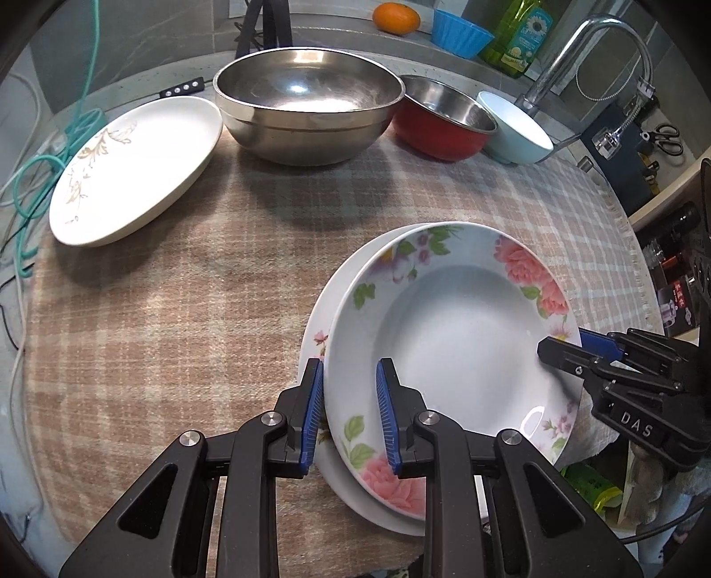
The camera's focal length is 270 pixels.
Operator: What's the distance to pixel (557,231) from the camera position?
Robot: 24.9 cm or so.
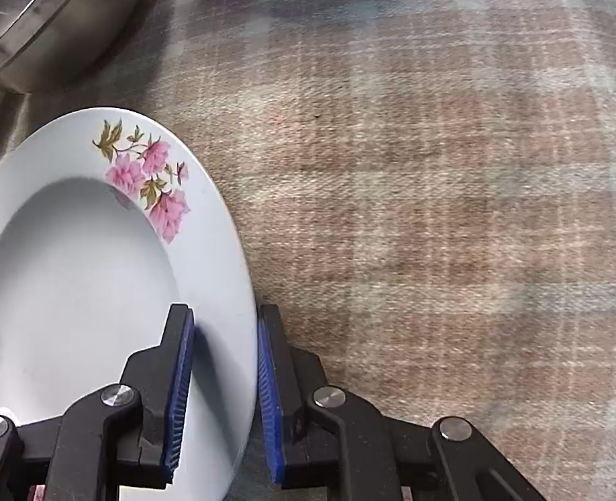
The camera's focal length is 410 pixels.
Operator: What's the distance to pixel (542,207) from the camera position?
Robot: 12.6 cm or so.
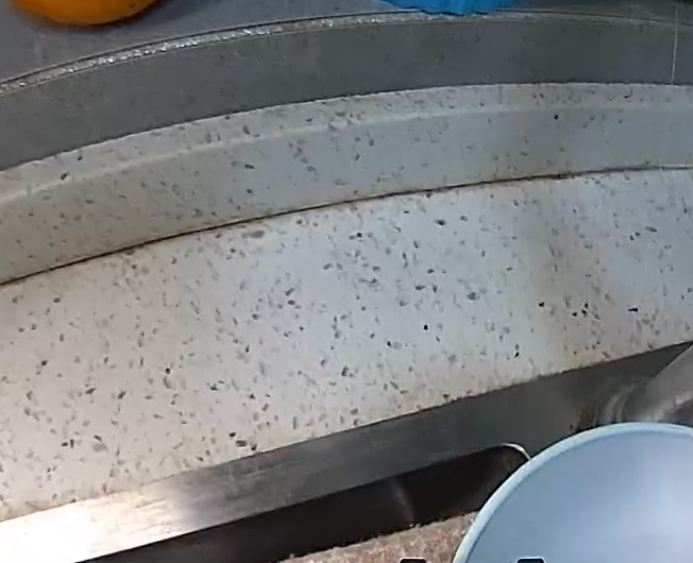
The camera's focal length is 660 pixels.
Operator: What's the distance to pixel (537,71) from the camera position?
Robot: 24.3 cm or so.
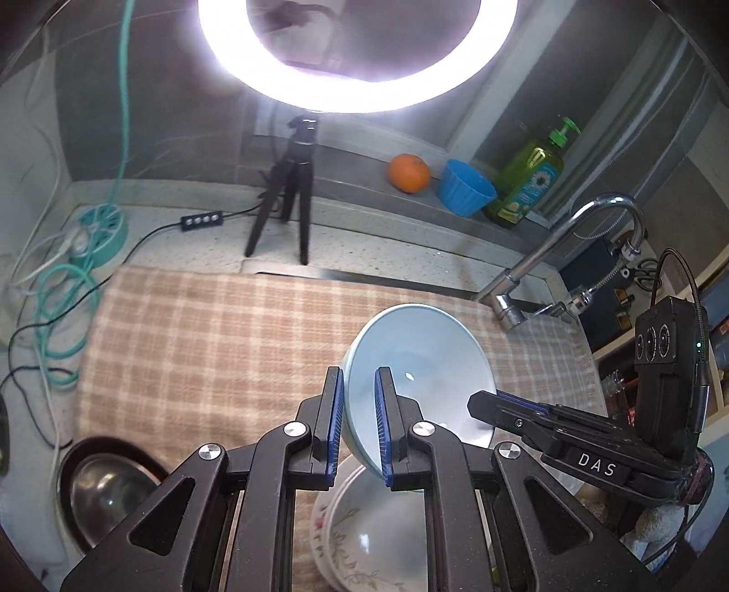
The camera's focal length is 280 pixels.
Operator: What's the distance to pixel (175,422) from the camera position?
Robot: 20.9 cm or so.
